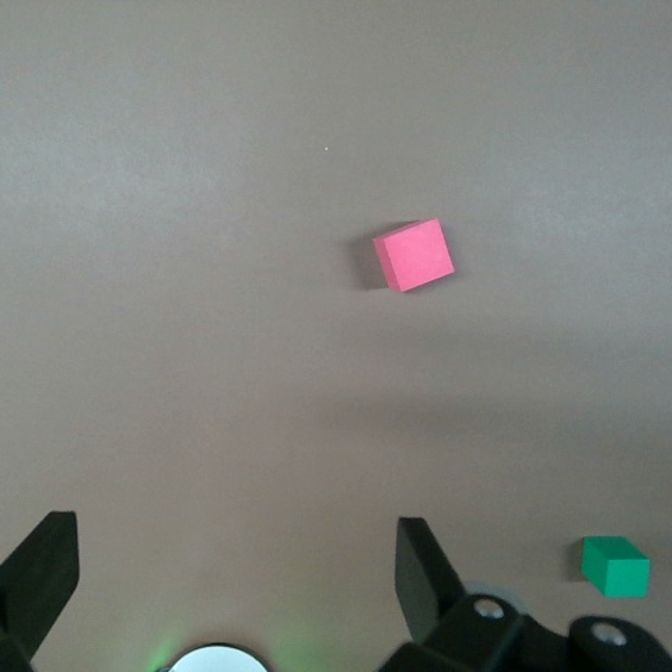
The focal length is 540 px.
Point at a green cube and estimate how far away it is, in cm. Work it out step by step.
Pixel: (613, 566)
Edges: (615, 536), (615, 597)
Apparent size = 597 - 536 = 61 px
True size: about 7.0 cm
Depth = focal length * true size / apparent size = 540 * 7.0 / 61 = 62.0 cm
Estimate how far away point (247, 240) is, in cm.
61.7
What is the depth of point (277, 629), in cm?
70.8
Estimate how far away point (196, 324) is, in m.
0.64
